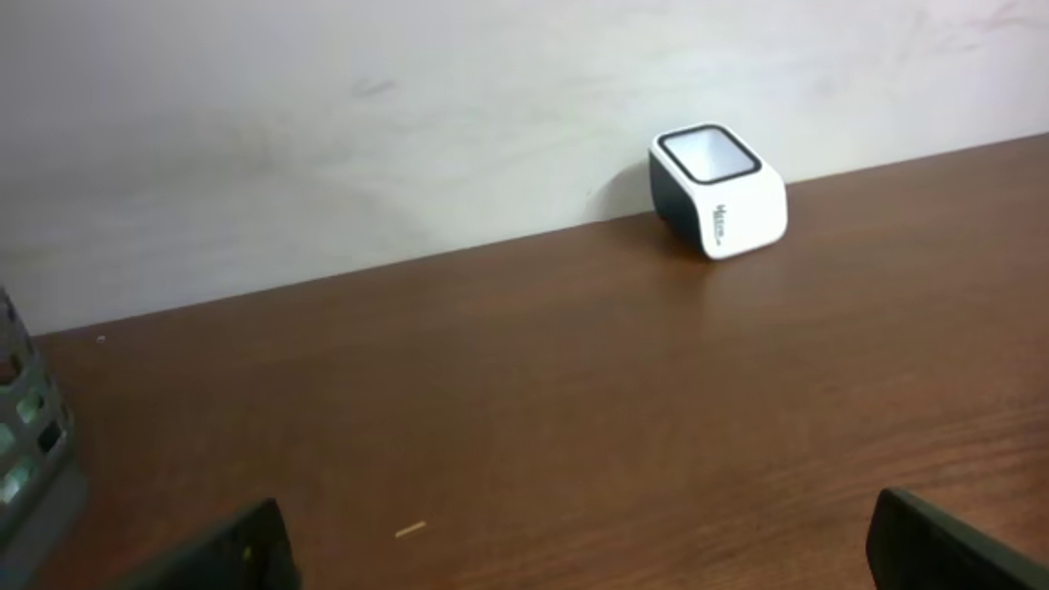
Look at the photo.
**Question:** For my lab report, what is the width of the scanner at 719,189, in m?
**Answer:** 0.124 meters, roughly.

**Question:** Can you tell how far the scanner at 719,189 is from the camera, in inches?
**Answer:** I'd say 20.2 inches.

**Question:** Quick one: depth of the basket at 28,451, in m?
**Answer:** Looks like 0.323 meters.

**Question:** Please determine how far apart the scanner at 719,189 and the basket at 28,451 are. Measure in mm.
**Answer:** I'd say 501 millimeters.

